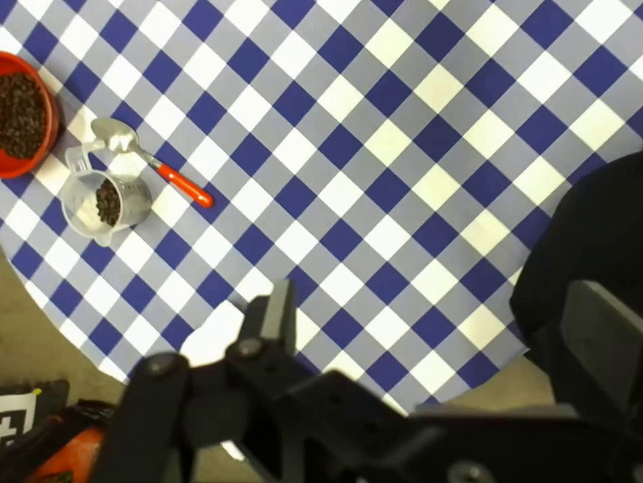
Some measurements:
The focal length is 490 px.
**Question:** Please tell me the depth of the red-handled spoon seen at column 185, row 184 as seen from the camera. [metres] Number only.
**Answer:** 0.655

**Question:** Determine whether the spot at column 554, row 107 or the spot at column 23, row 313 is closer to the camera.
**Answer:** spot at column 554, row 107

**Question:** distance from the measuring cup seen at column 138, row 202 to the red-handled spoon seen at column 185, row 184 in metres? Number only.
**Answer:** 0.063

